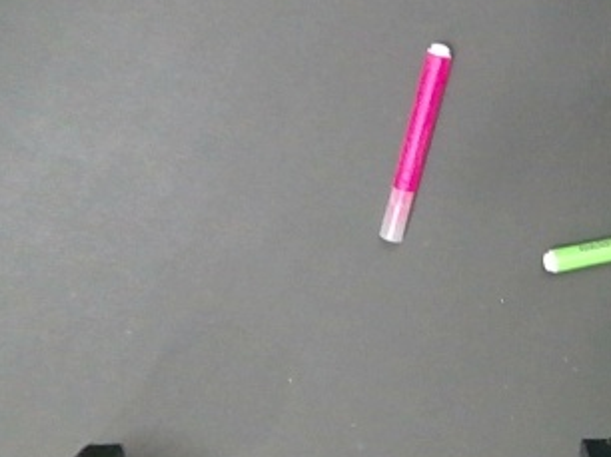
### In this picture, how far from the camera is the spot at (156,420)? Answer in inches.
~22.4 in

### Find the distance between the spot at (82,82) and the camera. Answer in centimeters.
~51.8 cm

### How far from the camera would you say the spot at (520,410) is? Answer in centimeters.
~55.2 cm

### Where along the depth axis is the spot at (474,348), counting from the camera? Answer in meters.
~0.544 m

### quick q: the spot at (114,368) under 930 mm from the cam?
yes

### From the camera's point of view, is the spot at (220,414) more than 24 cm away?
yes

